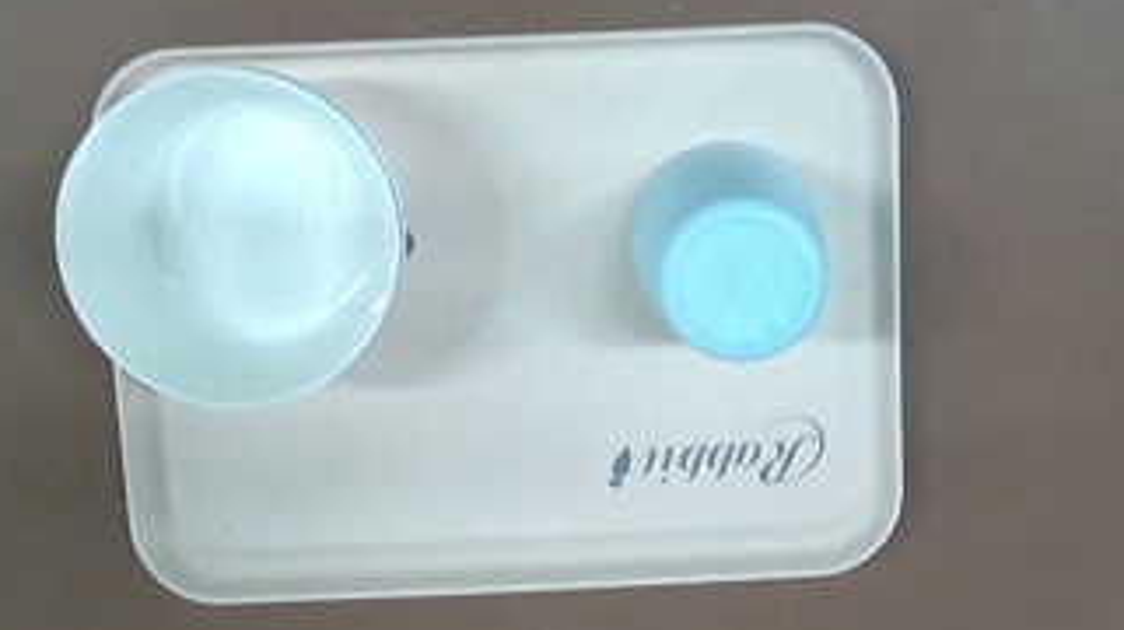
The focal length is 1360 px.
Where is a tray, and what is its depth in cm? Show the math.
Position in the image: (530, 439)
Opposite edges: (494, 41), (517, 590)
Span in pixels = sqrt((517 - 494)^2 + (590 - 41)^2) = 549 px
Physical span: about 22.1 cm
Depth = focal length * physical span / span in pixels = 1360 * 22.1 / 549 = 54.7 cm
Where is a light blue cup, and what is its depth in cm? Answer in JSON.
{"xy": [723, 232], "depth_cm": 41.6}
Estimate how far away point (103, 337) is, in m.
0.47
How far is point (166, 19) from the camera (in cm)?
51.4
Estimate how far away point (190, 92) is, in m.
0.48
